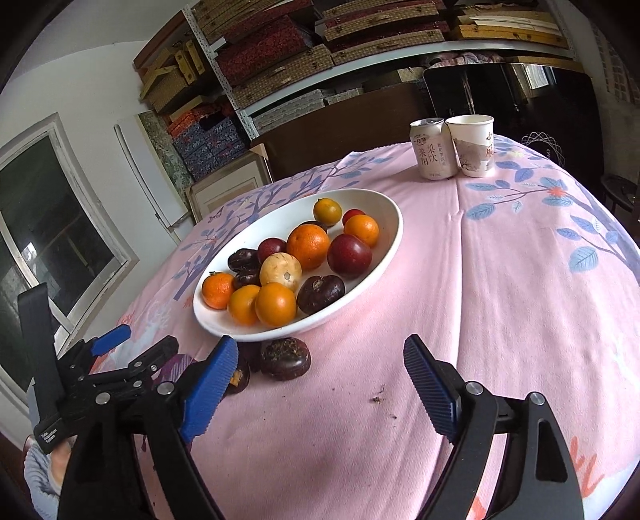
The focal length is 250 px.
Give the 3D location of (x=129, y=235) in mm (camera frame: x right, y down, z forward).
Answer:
(-1108, -210, 1083)

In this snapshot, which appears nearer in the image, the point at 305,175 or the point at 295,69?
the point at 305,175

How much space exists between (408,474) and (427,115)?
3.854 feet

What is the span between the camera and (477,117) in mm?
259

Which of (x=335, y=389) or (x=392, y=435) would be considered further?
(x=335, y=389)

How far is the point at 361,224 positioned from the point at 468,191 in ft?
0.53

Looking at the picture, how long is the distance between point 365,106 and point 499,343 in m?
1.12

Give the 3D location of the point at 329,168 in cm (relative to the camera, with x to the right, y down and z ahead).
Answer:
(1.6, -23.9, 53.1)

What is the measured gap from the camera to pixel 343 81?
98.8cm

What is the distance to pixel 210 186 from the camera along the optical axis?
1.32 meters

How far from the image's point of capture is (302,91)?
39.44 inches

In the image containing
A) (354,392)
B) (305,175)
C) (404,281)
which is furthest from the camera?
(305,175)

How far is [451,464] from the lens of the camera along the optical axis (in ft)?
0.13

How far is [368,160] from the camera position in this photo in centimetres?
49.4

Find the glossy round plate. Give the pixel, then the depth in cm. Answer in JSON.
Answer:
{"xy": [384, 208], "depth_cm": 26.8}

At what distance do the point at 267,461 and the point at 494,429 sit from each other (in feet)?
0.48

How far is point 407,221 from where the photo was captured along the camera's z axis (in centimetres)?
27.4

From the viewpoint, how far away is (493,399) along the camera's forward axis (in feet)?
0.20
